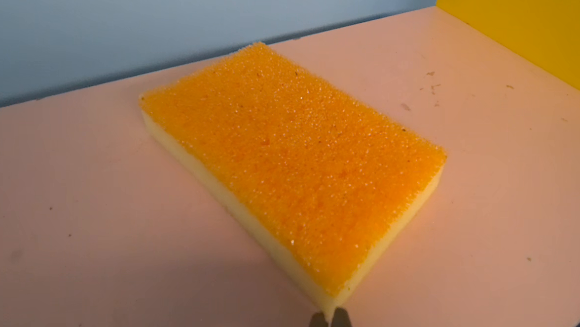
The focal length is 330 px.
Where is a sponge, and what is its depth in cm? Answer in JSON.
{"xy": [322, 175], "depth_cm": 12.3}
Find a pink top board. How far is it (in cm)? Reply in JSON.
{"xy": [59, 271], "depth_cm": 11.2}
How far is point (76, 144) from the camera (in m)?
0.151
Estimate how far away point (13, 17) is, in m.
0.212
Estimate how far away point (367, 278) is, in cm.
11.4
